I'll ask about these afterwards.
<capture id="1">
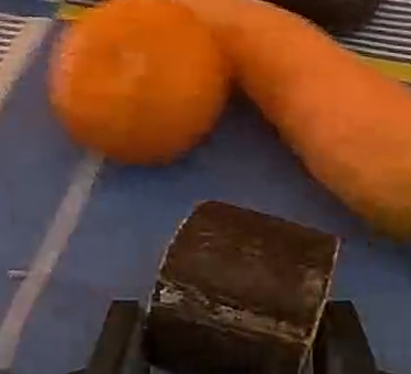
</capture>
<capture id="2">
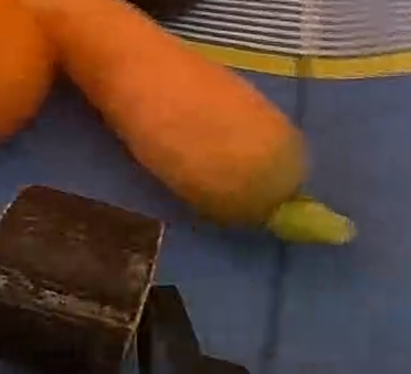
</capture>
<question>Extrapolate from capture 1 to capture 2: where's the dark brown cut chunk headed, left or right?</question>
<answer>Left</answer>
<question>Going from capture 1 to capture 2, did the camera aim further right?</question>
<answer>Yes</answer>
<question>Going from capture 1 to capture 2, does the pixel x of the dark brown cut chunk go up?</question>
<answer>No</answer>
